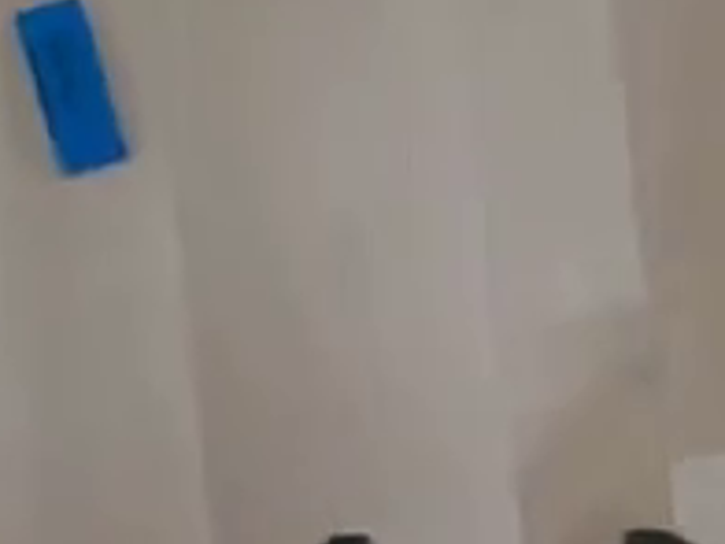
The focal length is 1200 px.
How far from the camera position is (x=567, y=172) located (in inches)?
14.64

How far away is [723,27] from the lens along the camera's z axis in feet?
1.244

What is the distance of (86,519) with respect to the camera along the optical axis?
0.353 m

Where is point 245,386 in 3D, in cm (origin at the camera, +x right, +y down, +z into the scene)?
(-3.5, 3.5, 36.0)

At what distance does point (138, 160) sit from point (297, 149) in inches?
1.88

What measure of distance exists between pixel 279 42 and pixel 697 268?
146 millimetres

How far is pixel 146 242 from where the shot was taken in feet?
1.190

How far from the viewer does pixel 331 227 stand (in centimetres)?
36.6

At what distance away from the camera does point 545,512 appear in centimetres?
36.0

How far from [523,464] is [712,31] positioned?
147 millimetres

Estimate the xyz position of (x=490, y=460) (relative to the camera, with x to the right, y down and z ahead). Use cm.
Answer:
(3.9, 5.8, 36.1)

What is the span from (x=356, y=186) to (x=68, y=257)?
0.293ft

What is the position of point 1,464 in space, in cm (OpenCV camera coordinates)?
(-10.7, 5.8, 35.3)

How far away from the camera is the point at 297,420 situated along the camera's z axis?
35.9 centimetres

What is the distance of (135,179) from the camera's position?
0.365 metres

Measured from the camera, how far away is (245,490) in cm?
35.6
